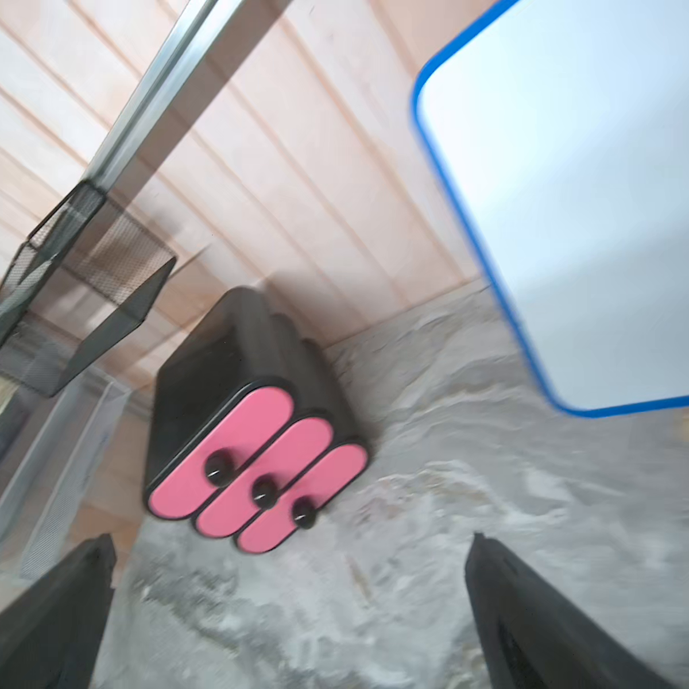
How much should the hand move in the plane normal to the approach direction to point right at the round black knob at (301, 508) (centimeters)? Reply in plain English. The gripper should go 0.7 cm right and 25.8 cm down.
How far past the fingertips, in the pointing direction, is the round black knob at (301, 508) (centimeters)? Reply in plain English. About 24.1 cm, forward only.
